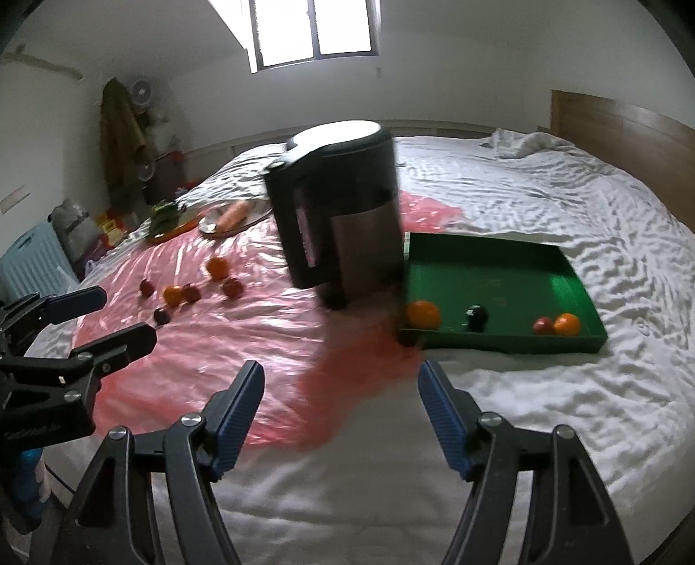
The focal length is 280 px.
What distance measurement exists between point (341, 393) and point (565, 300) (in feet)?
1.216

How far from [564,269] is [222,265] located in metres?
0.600

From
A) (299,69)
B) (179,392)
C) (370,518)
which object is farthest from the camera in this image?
(299,69)

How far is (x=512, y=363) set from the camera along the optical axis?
26.7 cm

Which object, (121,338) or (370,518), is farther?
(370,518)

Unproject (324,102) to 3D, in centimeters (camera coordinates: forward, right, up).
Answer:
(172.1, -15.7, 132.2)

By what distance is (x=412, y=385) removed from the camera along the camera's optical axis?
0.828 ft

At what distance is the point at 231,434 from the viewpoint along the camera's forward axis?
0.247 ft

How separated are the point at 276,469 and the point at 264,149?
1527mm

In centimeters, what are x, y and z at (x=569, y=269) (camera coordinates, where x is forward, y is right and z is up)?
(35.8, 37.8, 2.5)

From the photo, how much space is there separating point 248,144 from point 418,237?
2027 mm

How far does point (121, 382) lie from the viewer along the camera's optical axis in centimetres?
25.0

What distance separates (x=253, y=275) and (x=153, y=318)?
0.622 feet

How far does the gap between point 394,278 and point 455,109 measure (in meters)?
1.921

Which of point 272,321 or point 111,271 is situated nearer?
point 272,321

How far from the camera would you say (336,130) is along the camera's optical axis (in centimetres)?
29.6

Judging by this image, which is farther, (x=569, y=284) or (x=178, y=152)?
(x=178, y=152)

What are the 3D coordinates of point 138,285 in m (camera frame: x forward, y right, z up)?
(0.447, -0.426, -0.002)

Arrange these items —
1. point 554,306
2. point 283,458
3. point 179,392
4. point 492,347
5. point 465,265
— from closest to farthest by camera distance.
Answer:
point 283,458
point 179,392
point 492,347
point 554,306
point 465,265

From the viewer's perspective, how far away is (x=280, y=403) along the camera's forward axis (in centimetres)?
23.9

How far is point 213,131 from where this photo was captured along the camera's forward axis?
1.847 meters

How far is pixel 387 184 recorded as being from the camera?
11.66 inches

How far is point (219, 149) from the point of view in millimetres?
1955
